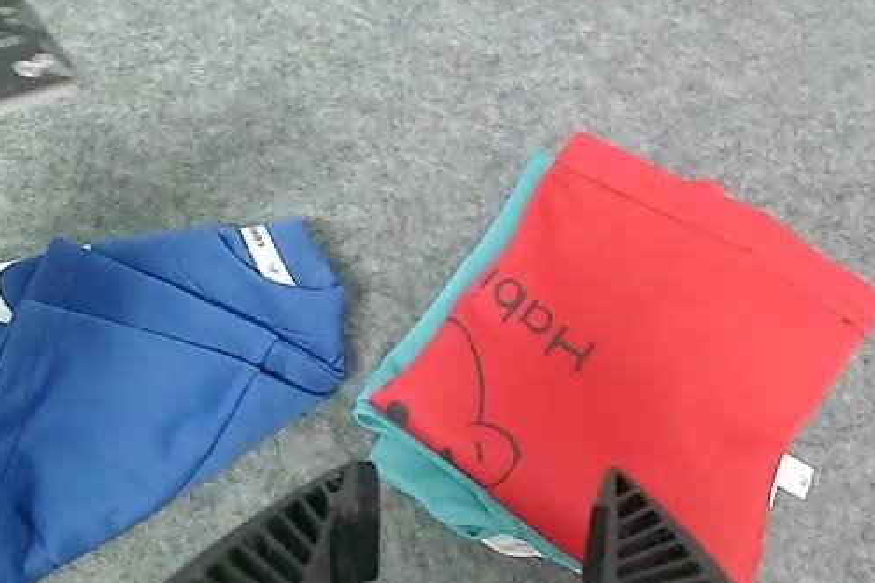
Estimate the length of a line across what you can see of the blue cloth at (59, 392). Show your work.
Physical span ≈ 12.3 cm
Edges: (0, 263), (123, 530)
Span in the image = √((123 − 0)² + (530 − 263)²) = 294 px
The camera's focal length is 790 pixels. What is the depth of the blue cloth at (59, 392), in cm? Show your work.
Distance from the camera = focal length × physical span / span in the image = 790 × 12.3 / 294 = 33.1 cm
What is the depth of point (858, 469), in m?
0.370
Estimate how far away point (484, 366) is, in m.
0.310
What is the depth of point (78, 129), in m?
0.370
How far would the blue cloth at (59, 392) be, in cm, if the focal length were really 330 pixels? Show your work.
Distance from the camera = focal length × physical span / span in the image = 330 × 12.3 / 294 = 13.8 cm
